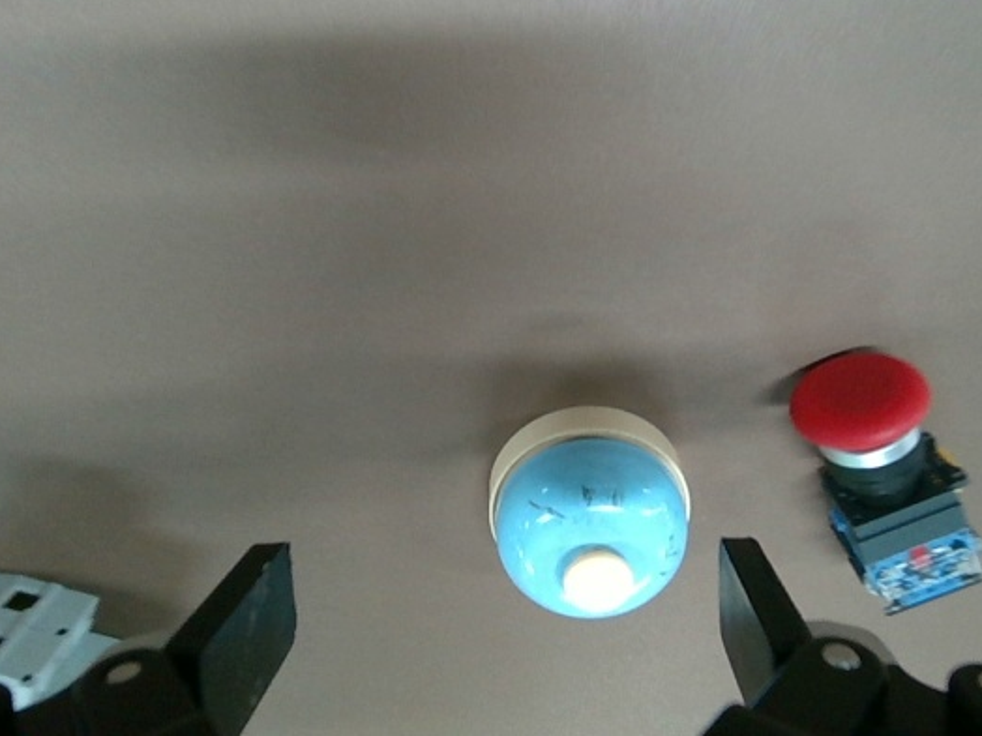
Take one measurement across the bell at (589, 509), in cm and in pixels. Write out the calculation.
Real size ~ 6.1 cm
Endpoints: (589, 407), (589, 618)
Size in the image = 618 - 407 = 211 px
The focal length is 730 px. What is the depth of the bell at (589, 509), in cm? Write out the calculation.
Depth = focal length * real size / size in the image = 730 * 6.1 / 211 = 21.1 cm
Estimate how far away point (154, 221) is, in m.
0.20
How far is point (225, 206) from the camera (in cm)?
20.0
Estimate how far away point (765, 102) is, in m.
0.19
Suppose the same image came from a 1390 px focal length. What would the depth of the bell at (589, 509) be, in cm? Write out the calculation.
Depth = focal length * real size / size in the image = 1390 * 6.1 / 211 = 40.2 cm
